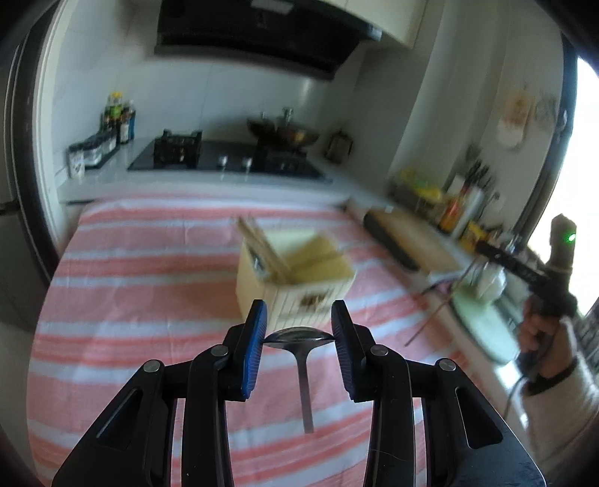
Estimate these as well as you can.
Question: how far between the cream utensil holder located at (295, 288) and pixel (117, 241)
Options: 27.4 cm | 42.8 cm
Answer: 42.8 cm

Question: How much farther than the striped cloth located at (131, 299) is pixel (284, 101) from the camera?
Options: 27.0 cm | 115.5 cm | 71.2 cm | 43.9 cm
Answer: 71.2 cm

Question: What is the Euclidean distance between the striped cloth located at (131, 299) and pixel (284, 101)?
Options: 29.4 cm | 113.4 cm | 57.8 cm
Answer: 113.4 cm

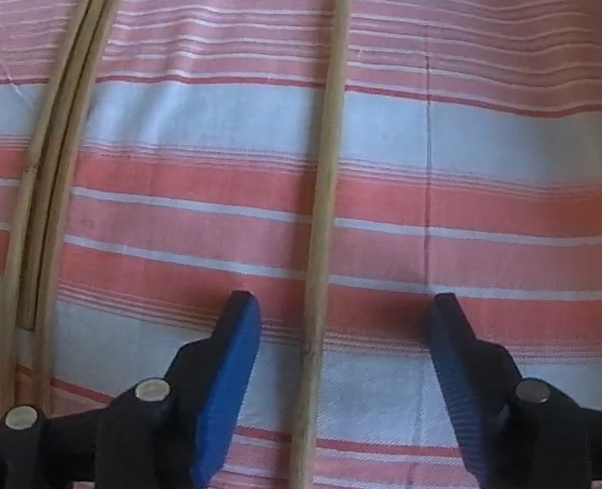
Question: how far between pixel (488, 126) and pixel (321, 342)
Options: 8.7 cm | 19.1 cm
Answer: 8.7 cm

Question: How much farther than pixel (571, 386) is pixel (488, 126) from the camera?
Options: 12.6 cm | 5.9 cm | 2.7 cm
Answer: 2.7 cm

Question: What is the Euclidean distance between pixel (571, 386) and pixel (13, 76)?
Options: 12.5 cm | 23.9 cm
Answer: 23.9 cm

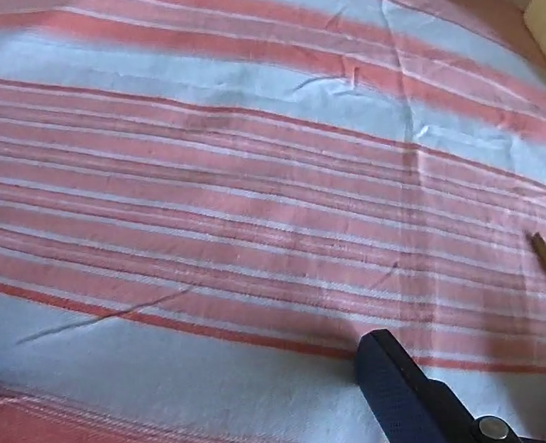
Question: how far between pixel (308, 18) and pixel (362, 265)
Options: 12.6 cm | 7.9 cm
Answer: 12.6 cm

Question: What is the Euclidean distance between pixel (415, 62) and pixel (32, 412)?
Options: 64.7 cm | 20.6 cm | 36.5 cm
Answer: 20.6 cm

